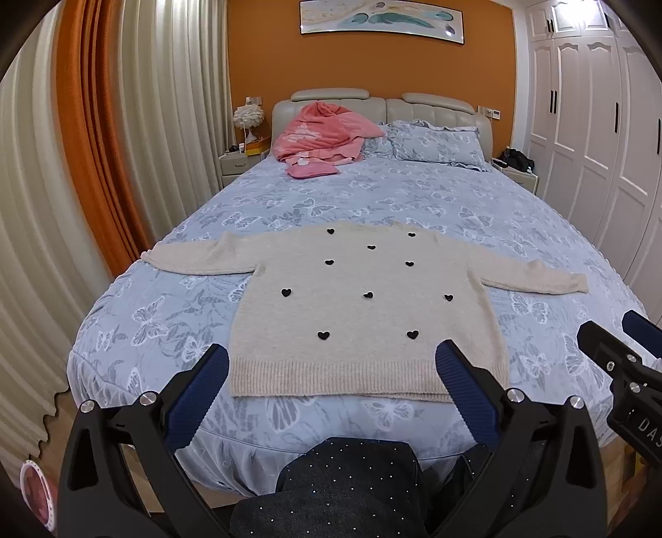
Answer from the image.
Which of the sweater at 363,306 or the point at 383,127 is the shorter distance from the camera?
sweater at 363,306
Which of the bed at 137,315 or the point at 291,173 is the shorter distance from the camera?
bed at 137,315
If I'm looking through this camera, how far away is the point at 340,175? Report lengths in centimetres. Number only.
117.5
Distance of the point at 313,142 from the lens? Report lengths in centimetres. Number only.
143.3
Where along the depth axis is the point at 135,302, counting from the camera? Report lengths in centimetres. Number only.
48.2
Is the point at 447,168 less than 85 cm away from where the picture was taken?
No
